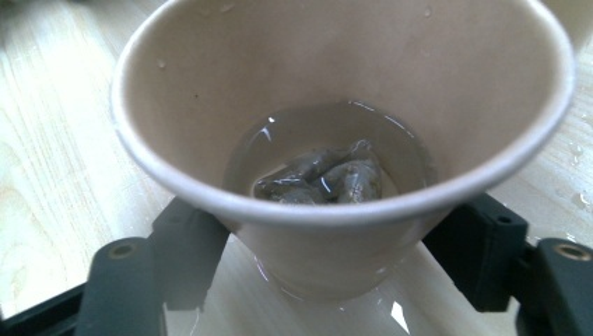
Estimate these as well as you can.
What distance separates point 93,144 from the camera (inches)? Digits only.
6.3
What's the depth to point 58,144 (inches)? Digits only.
6.4
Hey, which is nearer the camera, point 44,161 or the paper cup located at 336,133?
paper cup located at 336,133
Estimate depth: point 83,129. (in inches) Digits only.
6.7
